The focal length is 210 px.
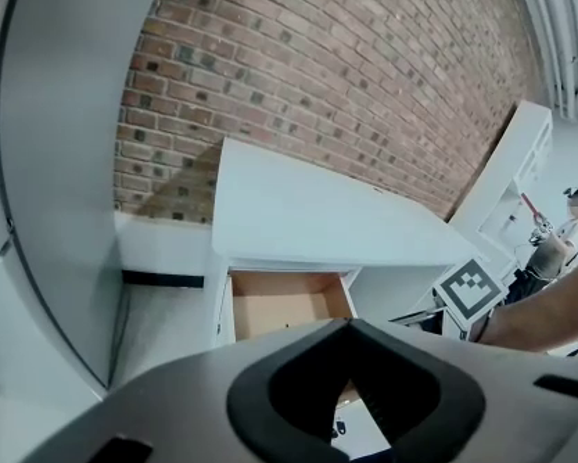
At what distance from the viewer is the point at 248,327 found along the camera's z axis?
0.473 metres

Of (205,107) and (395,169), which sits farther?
(395,169)

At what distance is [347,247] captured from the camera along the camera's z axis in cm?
40.6

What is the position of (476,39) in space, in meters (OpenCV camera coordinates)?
(0.961, -1.099, 0.578)

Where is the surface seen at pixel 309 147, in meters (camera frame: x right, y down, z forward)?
(0.077, -0.355, 0.845)

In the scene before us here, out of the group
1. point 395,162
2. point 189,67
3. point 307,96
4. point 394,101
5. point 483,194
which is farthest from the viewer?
point 483,194

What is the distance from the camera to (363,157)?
93.6 cm

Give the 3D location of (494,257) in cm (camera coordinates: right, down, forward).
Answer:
(149.8, 22.8, 107.8)

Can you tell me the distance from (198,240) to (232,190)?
1.937ft

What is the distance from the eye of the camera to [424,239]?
2.054 feet

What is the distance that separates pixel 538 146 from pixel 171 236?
248.6 cm

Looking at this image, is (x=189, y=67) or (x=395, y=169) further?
(x=395, y=169)

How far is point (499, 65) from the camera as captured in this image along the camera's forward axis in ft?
2.220

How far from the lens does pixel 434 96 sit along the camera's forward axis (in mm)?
786

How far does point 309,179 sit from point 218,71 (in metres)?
0.483

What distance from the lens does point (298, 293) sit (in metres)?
0.570

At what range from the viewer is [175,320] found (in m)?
0.905

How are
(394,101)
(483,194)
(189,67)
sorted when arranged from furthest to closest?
(483,194) → (394,101) → (189,67)

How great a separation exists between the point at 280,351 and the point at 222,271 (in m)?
0.338

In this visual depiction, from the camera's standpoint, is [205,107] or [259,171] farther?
[205,107]

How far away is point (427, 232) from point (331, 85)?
70.8cm

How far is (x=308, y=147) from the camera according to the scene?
33.20 inches

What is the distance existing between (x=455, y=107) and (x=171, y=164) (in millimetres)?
1473
